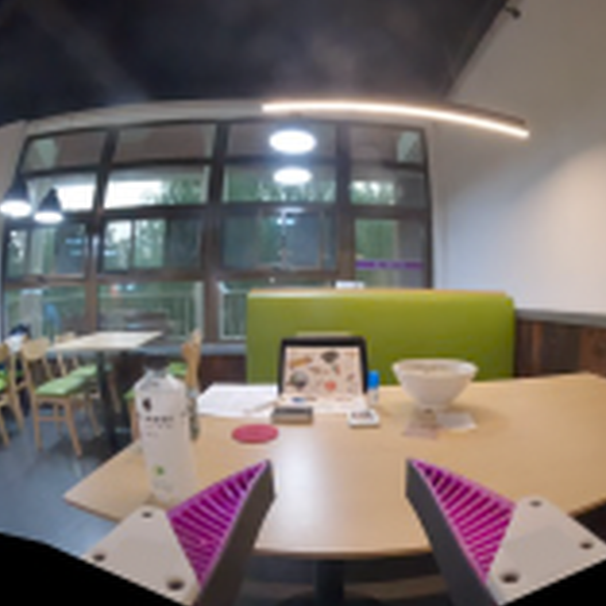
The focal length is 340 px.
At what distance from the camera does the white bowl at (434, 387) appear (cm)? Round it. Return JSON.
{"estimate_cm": 67}
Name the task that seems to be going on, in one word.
Tidying
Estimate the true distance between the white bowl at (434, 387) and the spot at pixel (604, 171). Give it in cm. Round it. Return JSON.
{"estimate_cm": 112}
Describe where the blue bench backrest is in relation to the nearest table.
It's green, not blue, and behind the table.
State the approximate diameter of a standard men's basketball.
A standard men's basketball is about 24 cm in diameter.
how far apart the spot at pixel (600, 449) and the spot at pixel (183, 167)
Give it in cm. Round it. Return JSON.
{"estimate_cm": 365}
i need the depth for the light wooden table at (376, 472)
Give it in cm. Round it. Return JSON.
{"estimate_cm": 45}
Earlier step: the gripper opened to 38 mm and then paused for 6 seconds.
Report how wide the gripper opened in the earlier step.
The gripper opened to 38 mm.
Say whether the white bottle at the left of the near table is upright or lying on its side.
The white bottle is standing upright.
